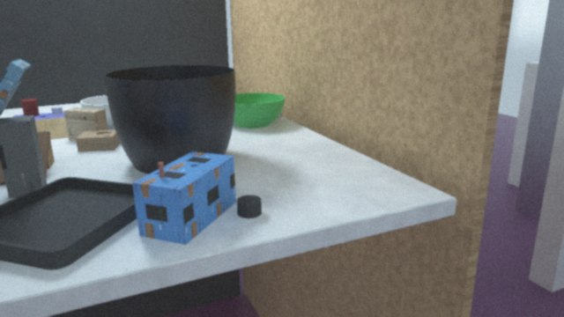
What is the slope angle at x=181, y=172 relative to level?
About 0°
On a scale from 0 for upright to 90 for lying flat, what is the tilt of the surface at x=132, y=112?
About 4°
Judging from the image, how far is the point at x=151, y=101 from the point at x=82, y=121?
About 364 mm
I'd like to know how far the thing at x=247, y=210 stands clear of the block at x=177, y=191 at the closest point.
About 18 mm
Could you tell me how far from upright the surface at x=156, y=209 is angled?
About 0°
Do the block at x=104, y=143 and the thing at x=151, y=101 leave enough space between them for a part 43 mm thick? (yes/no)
Yes
